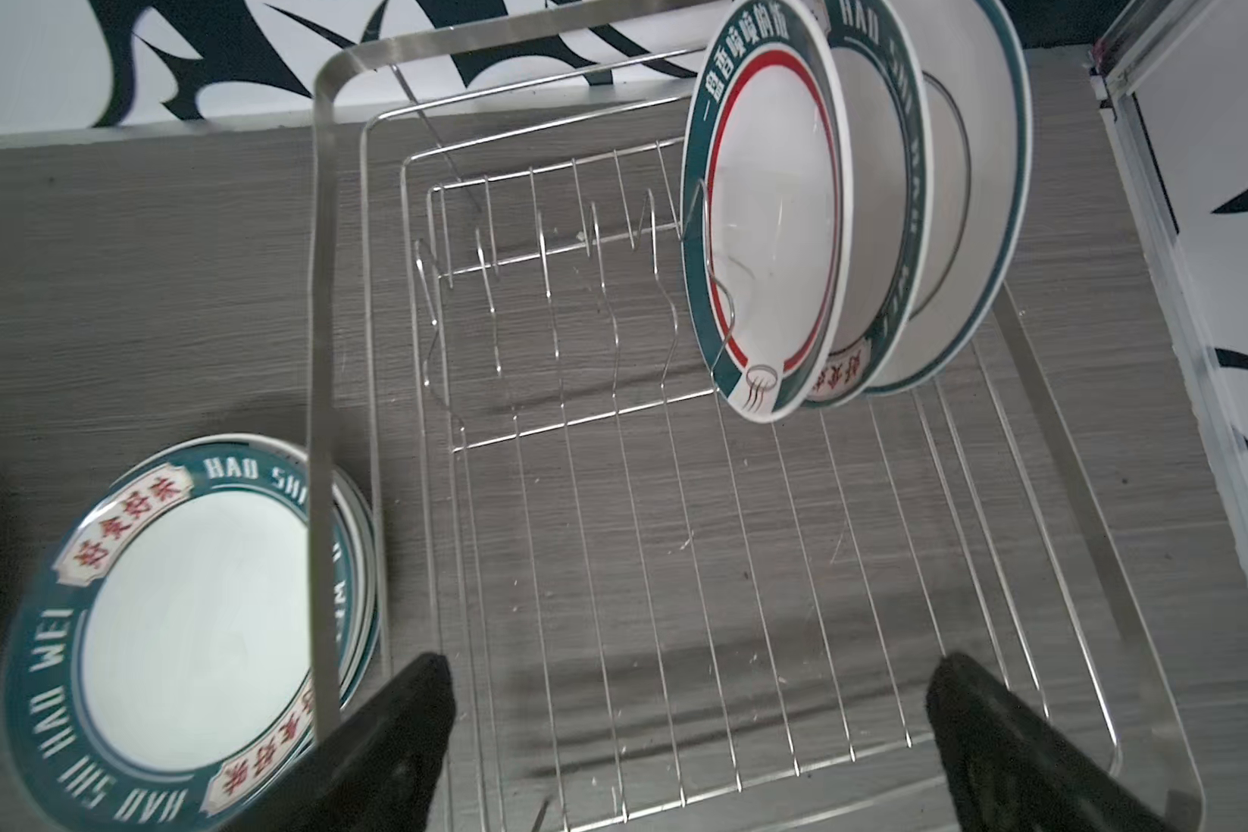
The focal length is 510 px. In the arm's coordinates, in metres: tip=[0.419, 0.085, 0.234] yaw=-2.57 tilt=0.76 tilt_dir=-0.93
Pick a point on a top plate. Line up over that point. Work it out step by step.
Top plate: pixel (876, 61)
Spot straight below the gripper: (715, 591)
Error right in the image ≈ 0.068 m
Error up in the image ≈ 0.187 m
Image right, in the arm's axes = (cos(yaw), sin(yaw)) = (cos(-2.57), sin(-2.57)) = (-0.841, -0.541)
Image up, in the arm's axes = (-sin(yaw), cos(yaw)) = (0.541, -0.841)
Move = error right * image right + error up * image up = 0.068 * (-0.841, -0.541) + 0.187 * (0.541, -0.841) = (0.044, -0.194) m
Goal = tip + move = (0.419, 0.085) + (0.044, -0.194) = (0.463, -0.109) m
Distance to move = sqrt(0.044^2 + (-0.194)^2) = 0.199 m
Already lined up (within 0.02 m)? 0.199 >= 0.02, so no
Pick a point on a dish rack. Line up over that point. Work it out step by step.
Dish rack: pixel (705, 588)
Spot straight below the gripper: (715, 591)
Error right in the image ≈ -0.006 m
Error up in the image ≈ 0.002 m
Image right, in the arm's axes = (cos(yaw), sin(yaw)) = (cos(-2.57), sin(-2.57)) = (-0.841, -0.541)
Image up, in the arm's axes = (-sin(yaw), cos(yaw)) = (0.541, -0.841)
Move = error right * image right + error up * image up = -0.006 * (-0.841, -0.541) + 0.002 * (0.541, -0.841) = (0.006, 0.002) m
Goal = tip + move = (0.419, 0.085) + (0.006, 0.002) = (0.425, 0.087) m
Distance to move = sqrt(0.006^2 + 0.002^2) = 0.006 m
Already lined up (within 0.02 m)? 0.006 < 0.02, so yes
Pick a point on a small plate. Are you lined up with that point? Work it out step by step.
Small plate: pixel (764, 152)
Spot straight below the gripper: (715, 591)
Error right in the image ≈ 0.029 m
Error up in the image ≈ 0.192 m
Image right, in the arm's axes = (cos(yaw), sin(yaw)) = (cos(-2.57), sin(-2.57)) = (-0.841, -0.541)
Image up, in the arm's axes = (-sin(yaw), cos(yaw)) = (0.541, -0.841)
Move = error right * image right + error up * image up = 0.029 * (-0.841, -0.541) + 0.192 * (0.541, -0.841) = (0.079, -0.177) m
Goal = tip + move = (0.419, 0.085) + (0.079, -0.177) = (0.498, -0.092) m
Distance to move = sqrt(0.079^2 + (-0.177)^2) = 0.194 m
Lined up (within 0.02 m)? 0.194 >= 0.02, so no
